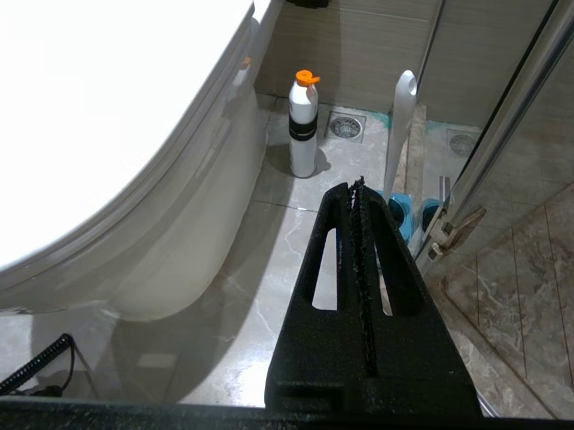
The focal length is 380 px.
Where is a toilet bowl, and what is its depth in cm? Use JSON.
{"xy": [97, 138], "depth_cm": 37.7}
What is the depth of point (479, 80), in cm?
40.8
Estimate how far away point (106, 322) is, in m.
0.723
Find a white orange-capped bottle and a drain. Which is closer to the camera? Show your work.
White orange-capped bottle: pixel (302, 99), depth ≈ 71.7 cm
Drain: pixel (344, 126), depth ≈ 98.8 cm
Depths: 71.7 < 98.8
Answer: white orange-capped bottle
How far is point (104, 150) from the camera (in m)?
0.369
